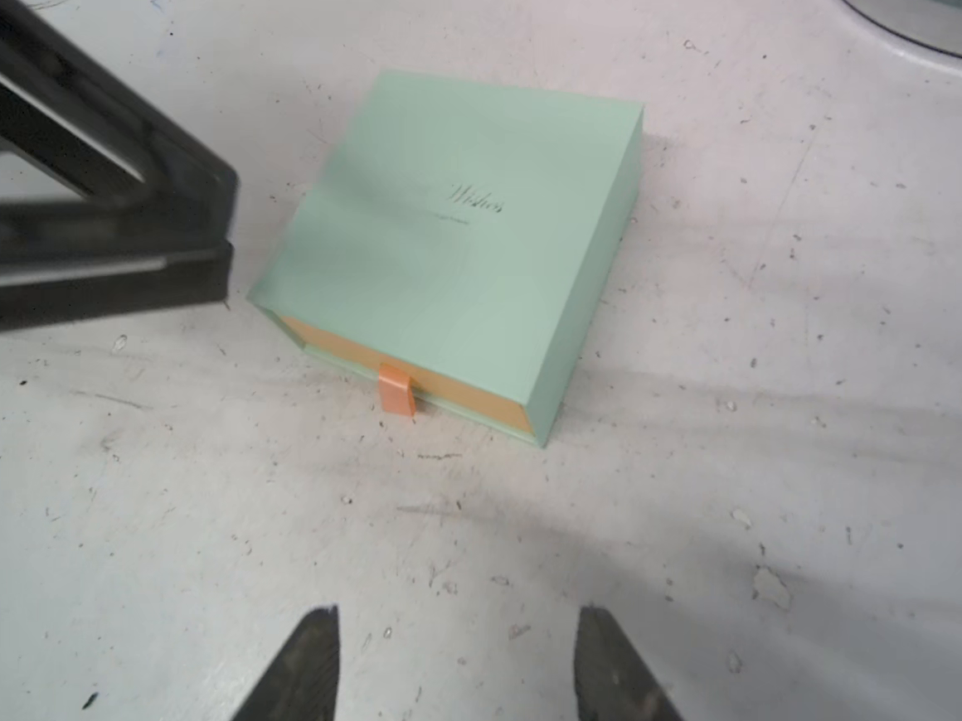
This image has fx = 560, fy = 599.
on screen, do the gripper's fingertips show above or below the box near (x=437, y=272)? The gripper's fingertips appear below the box near (x=437, y=272) in the image.
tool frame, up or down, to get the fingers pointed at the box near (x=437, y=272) Move the gripper up.
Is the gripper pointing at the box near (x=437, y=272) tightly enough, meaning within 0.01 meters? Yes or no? no
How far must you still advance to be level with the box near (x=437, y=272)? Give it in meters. Around 0.086 meters to go.
